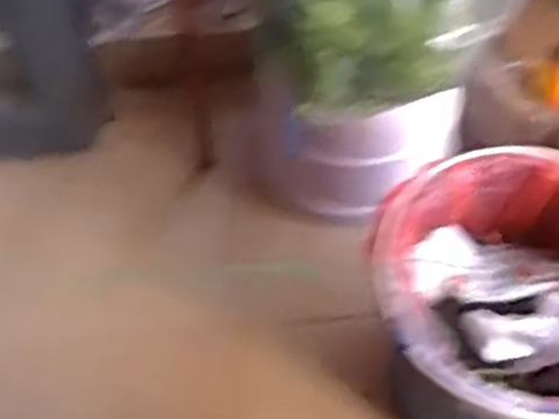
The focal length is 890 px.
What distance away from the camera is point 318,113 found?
989 millimetres

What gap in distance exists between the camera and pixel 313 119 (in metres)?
0.993

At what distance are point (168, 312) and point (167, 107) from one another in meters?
0.288

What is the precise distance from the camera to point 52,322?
1244 millimetres

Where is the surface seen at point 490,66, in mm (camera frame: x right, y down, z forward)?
(293, -199, 1220)

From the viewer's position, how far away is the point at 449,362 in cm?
81.3

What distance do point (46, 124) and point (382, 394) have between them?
590 mm

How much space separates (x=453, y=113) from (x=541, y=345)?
0.366 meters

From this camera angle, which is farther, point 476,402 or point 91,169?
point 91,169

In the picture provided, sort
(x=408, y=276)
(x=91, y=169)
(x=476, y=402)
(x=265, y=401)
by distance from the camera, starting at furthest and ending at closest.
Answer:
(x=91, y=169) → (x=265, y=401) → (x=408, y=276) → (x=476, y=402)

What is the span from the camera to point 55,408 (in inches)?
47.10

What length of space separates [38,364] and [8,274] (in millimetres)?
136

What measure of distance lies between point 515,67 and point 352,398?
495 millimetres

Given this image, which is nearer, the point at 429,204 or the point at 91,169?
the point at 429,204

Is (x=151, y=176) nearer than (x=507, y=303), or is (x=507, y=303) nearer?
(x=507, y=303)

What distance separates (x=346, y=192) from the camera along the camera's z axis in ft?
3.962

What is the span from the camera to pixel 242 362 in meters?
1.208

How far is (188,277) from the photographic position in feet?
4.170

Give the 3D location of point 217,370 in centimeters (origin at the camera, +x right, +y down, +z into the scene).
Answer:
(-8.2, 21.4, 121.0)

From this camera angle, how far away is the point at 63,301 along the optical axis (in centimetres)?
125.6

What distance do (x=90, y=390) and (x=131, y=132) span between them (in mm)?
357

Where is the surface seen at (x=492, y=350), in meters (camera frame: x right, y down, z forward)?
(0.208, 0.137, 0.876)

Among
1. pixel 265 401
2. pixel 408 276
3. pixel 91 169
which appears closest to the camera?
pixel 408 276
